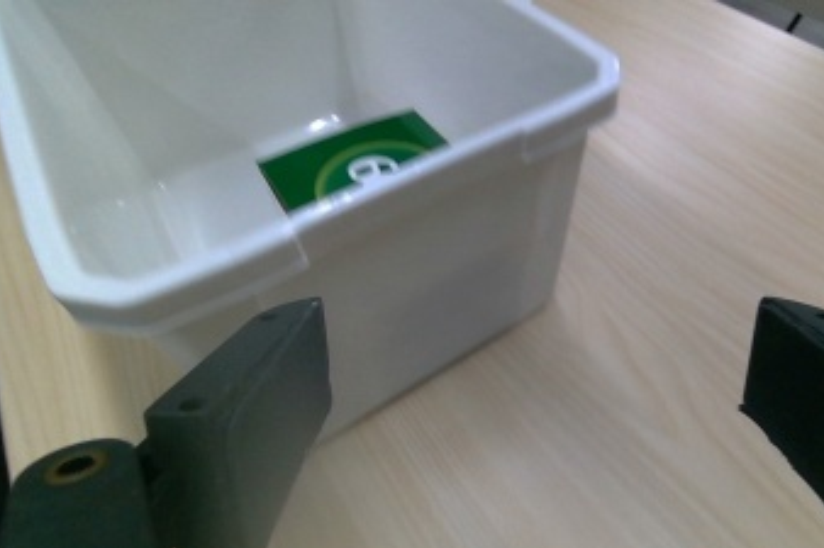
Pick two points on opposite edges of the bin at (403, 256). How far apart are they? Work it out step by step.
True span ≈ 17.2 cm
Edges: (23, 220), (569, 220)
Span in pixels = 569 − 23 = 546 px
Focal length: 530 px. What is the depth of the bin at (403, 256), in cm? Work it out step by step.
Depth = focal length × true span / span in pixels = 530 × 17.2 / 546 = 16.7 cm
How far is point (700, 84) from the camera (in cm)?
39.6
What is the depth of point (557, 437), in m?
0.231
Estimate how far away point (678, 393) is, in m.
0.242
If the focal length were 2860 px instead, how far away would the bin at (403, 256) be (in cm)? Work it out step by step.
Depth = focal length × true span / span in pixels = 2860 × 17.2 / 546 = 90.1 cm
